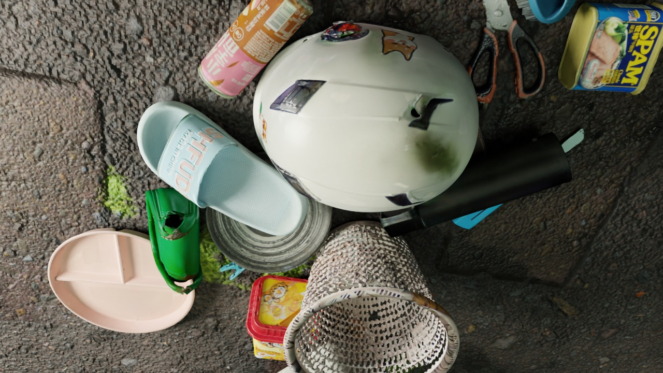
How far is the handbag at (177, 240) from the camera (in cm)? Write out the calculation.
Edge pixels: (170, 188), (181, 293)
Actual size across the view ≈ 14.8 cm
Size in the image = √((181 − 170)² + (293 − 188)²) = 106 px
Focal length ≈ 480 px
Distance = focal length × actual size / size in the image = 480 × 14.8 / 106 = 67.0 cm
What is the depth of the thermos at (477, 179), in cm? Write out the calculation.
Edge pixels: (381, 219), (566, 156)
Actual size across the view ≈ 25.8 cm
Size in the image = √((566 − 381)² + (219 − 156)²) = 195 px
Distance = focal length × actual size / size in the image = 480 × 25.8 / 195 = 63.5 cm
